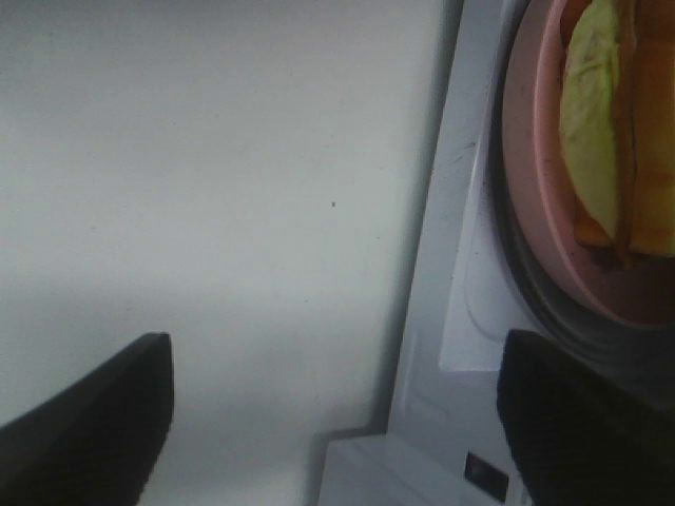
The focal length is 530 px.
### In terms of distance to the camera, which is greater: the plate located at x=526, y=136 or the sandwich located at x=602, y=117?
The sandwich.

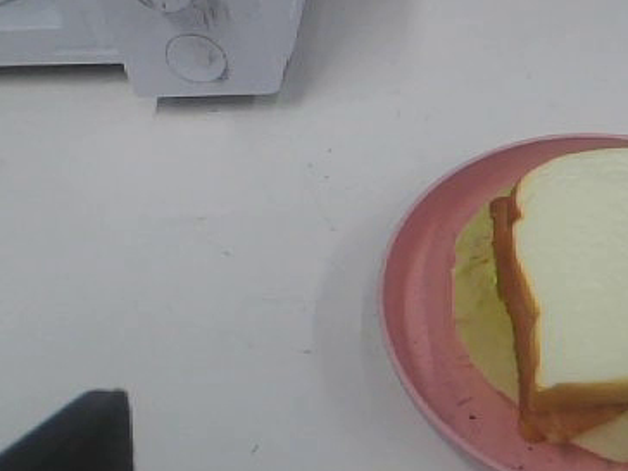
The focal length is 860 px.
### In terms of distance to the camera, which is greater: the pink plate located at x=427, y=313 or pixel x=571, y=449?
The pink plate located at x=427, y=313.

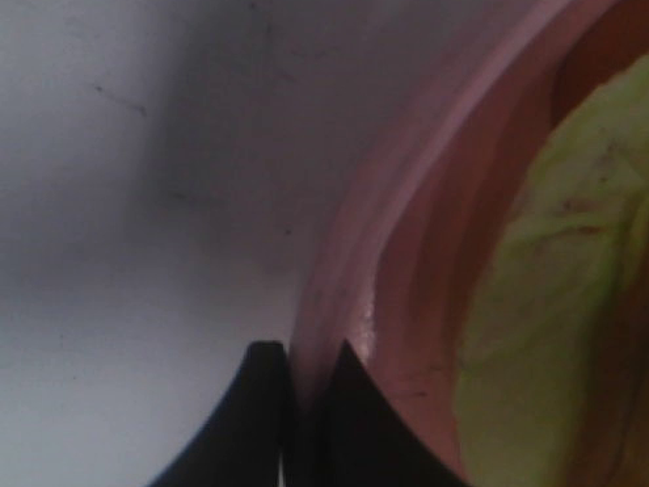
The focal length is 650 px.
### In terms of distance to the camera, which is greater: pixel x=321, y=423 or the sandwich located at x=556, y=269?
The sandwich located at x=556, y=269.

